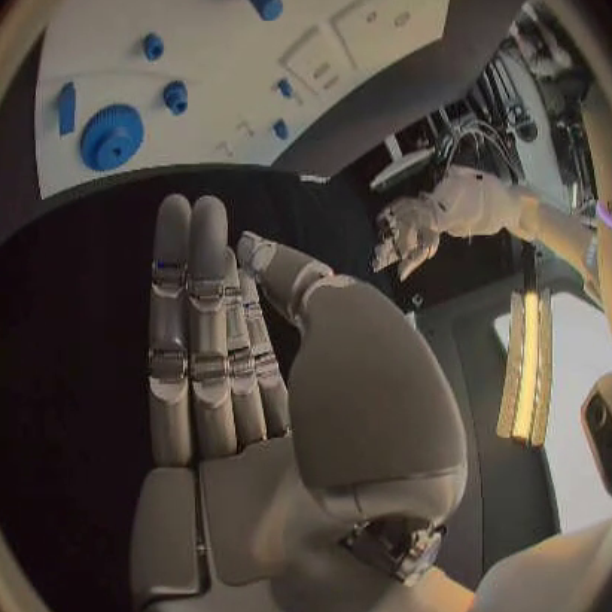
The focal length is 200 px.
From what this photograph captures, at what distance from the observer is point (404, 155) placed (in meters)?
1.312

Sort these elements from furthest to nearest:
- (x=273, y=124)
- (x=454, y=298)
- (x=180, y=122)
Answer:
(x=454, y=298), (x=273, y=124), (x=180, y=122)

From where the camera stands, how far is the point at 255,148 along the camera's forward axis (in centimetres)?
30.3

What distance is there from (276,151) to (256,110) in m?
0.142

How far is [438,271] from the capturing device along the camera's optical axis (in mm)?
2388

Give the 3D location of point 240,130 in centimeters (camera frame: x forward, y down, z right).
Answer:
(23.7, -20.2, -9.2)

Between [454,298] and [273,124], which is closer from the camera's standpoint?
[273,124]

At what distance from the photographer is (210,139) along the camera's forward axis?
216 mm

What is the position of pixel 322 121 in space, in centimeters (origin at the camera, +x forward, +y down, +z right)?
(33.1, -29.0, 3.3)

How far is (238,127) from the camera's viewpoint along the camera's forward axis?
0.229m

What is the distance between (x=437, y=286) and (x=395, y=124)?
2497 millimetres

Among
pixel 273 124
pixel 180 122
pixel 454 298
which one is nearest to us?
pixel 180 122

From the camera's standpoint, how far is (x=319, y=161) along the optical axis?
21.58 inches

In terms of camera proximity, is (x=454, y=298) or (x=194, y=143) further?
(x=454, y=298)

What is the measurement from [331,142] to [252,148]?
0.244 meters

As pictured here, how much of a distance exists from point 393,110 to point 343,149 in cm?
18.2

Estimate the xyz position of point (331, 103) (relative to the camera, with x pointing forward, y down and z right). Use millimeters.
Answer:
(283, -284, 45)

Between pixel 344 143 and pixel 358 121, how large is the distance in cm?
10.7

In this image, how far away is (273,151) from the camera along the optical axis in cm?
34.7

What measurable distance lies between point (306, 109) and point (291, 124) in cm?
3.5

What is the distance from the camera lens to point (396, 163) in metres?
1.354

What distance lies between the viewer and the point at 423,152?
1.232m
